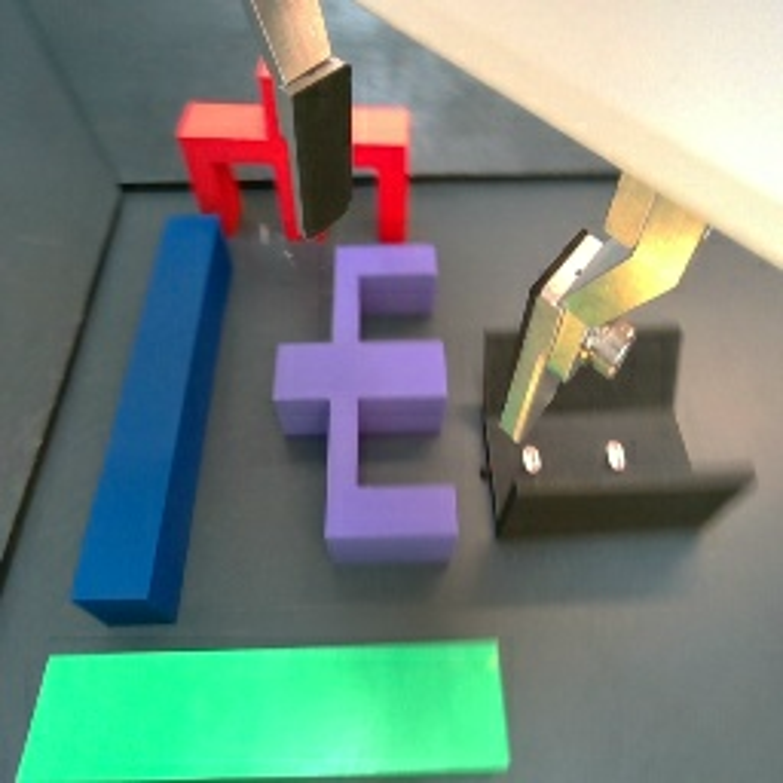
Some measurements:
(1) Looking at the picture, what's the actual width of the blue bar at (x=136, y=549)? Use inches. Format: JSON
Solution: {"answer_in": 1.9}
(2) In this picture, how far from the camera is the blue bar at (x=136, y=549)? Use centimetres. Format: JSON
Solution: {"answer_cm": 23.1}
